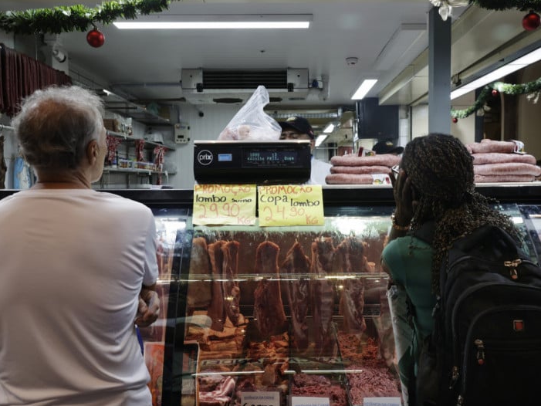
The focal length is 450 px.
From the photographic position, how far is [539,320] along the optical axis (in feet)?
3.94

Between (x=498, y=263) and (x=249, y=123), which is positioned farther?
(x=249, y=123)

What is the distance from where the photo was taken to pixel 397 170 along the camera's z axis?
5.30 ft

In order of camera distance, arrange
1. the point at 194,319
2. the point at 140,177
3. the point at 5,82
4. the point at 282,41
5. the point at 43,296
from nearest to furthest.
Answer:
the point at 43,296, the point at 194,319, the point at 5,82, the point at 282,41, the point at 140,177

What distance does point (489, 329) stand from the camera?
121cm

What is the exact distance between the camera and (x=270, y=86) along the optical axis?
7.67 meters

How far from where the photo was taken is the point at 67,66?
6.96m

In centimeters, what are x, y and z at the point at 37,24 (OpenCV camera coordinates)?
(-155, -119, 302)

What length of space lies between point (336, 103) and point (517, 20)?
6396 mm

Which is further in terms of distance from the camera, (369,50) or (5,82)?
(369,50)

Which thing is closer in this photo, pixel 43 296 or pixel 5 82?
pixel 43 296

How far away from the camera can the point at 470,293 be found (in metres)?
1.22

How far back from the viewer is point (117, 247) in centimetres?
120

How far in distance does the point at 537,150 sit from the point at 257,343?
9.30 m

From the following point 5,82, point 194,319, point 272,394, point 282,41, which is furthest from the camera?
point 282,41

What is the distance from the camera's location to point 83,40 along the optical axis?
662cm

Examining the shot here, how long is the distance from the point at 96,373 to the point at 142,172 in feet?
28.6

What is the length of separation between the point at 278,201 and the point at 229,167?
0.81ft

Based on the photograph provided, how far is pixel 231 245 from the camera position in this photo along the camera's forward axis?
235 centimetres

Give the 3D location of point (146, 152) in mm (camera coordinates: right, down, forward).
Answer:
(-2960, -1205, 10731)

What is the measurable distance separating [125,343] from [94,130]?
0.59 metres

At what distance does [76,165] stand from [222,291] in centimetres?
124

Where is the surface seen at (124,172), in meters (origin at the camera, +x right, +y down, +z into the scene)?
(-2.75, -0.57, 8.49)
